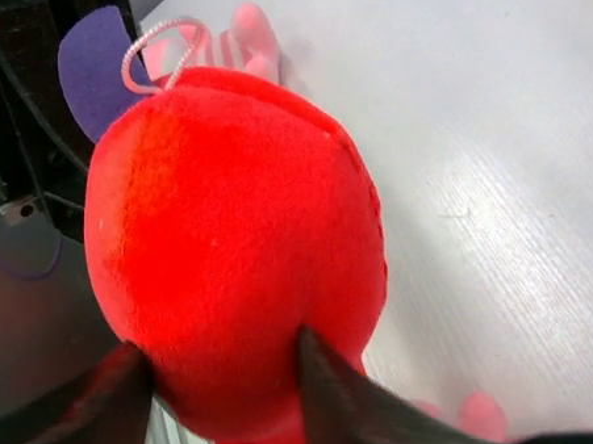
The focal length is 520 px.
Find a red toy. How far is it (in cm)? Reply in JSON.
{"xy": [234, 227], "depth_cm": 12.5}
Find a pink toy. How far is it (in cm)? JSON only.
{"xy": [246, 47], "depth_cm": 51.3}
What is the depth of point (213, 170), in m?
0.126
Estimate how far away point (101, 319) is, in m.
0.587
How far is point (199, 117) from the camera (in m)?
0.129
